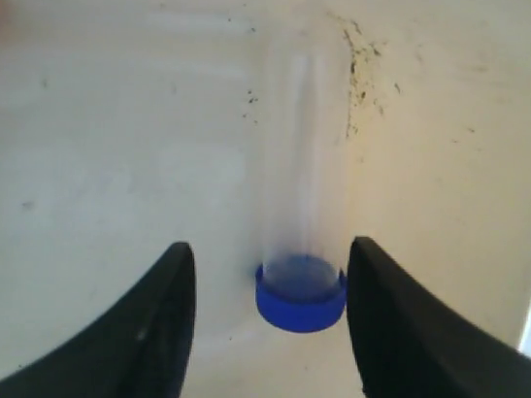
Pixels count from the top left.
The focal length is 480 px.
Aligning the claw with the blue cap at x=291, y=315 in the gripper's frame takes 8 mm to the right and 42 mm down.
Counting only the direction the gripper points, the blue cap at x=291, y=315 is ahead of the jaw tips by 35 mm.
